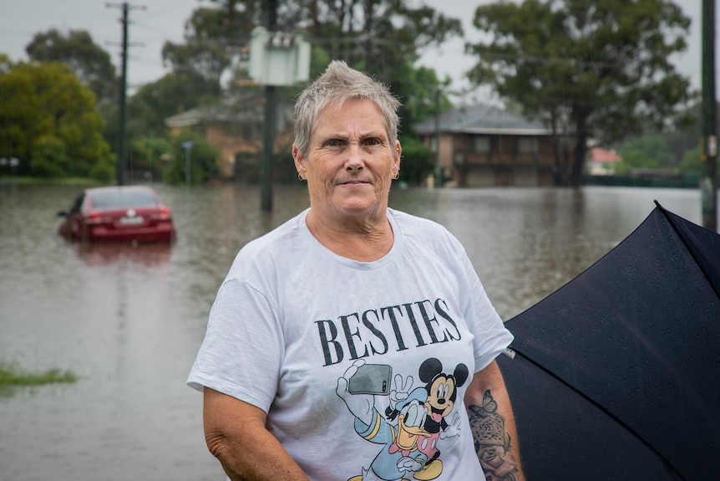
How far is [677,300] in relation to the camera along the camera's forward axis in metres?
2.94

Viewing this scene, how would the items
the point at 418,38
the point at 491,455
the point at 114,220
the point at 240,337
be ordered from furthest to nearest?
the point at 418,38
the point at 114,220
the point at 491,455
the point at 240,337

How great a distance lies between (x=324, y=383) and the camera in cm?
219

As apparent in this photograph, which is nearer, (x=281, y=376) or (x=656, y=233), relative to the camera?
(x=281, y=376)

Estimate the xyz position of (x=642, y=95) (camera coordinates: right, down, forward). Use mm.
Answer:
(17210, -8795, 55344)

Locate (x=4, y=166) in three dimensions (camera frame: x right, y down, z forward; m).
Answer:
(-28.58, -5.91, 73.12)

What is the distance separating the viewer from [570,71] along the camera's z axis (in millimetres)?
55562

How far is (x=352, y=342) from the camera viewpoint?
2.22m

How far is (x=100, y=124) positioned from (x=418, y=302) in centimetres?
7443

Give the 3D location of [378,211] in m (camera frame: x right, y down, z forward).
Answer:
(0.05, -0.08, 2.49)

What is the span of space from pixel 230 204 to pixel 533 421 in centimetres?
3503

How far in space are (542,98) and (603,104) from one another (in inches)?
156

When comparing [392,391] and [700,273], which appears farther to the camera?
[700,273]

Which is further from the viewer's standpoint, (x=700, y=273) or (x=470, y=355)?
(x=700, y=273)

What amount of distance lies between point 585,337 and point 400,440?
0.99 metres

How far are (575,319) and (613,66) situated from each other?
5614cm

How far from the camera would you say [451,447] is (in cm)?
235

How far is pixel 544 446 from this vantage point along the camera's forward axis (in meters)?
3.03

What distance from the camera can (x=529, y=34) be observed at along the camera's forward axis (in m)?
56.8

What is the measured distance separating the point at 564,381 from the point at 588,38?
5815 centimetres

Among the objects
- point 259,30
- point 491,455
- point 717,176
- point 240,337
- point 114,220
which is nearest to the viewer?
point 240,337

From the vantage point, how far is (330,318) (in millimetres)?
2234

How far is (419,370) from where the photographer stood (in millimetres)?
2273
